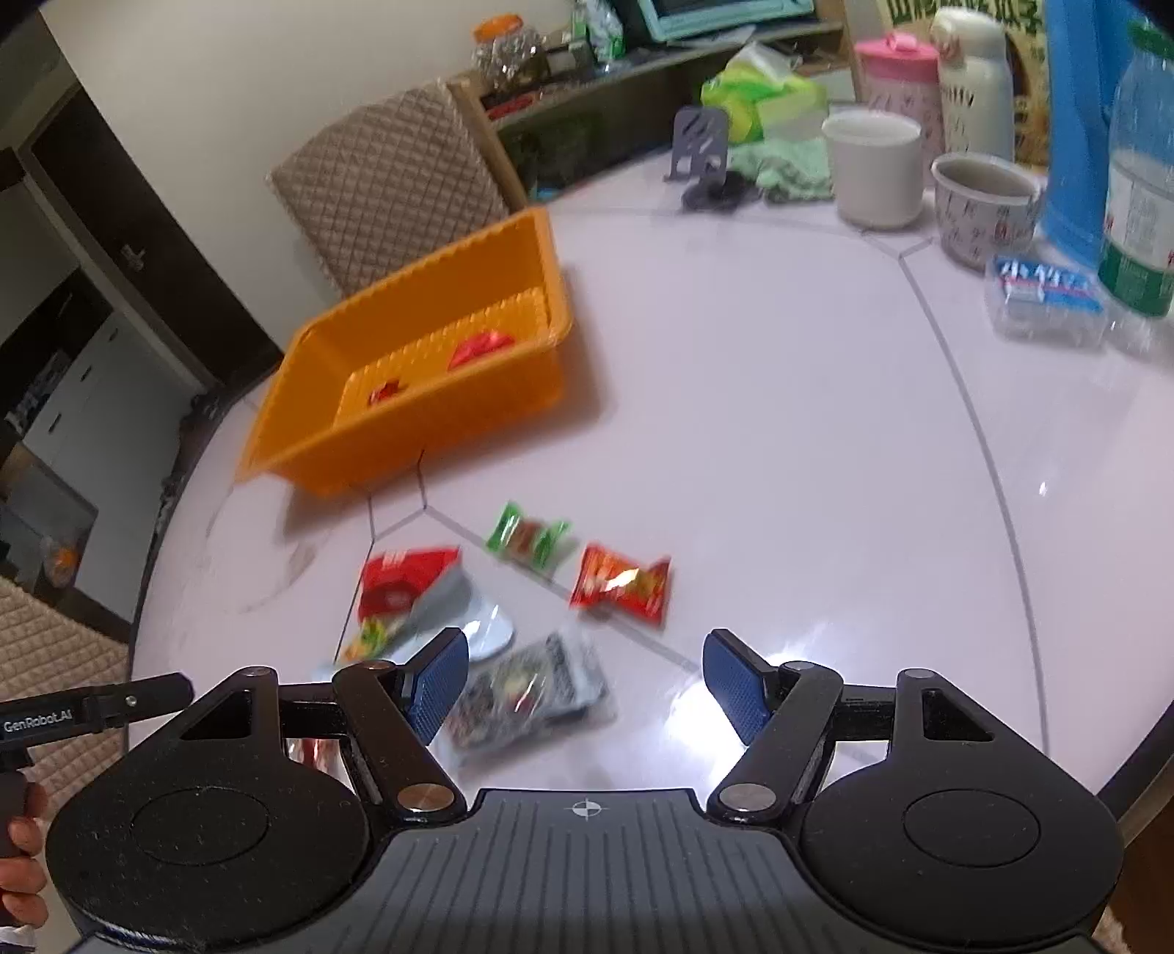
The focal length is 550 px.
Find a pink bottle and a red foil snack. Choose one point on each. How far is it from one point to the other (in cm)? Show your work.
Pink bottle: at (902, 91), depth ≈ 31.7 cm
Red foil snack: at (609, 577), depth ≈ 25.6 cm
Offset in the image plane ≈ 48.2 cm
Depth offset = 31.7 − 25.6 = 6.1 cm
Total distance = √(offset in the image plane² + depth offset²) = √(48.2² + 6.1²) = 48.6 cm
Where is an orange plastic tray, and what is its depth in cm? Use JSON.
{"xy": [368, 349], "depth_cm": 49.4}
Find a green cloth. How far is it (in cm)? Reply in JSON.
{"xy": [789, 170], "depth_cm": 40.9}
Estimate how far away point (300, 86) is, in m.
0.883
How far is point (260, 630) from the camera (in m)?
0.354
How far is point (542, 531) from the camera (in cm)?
29.0
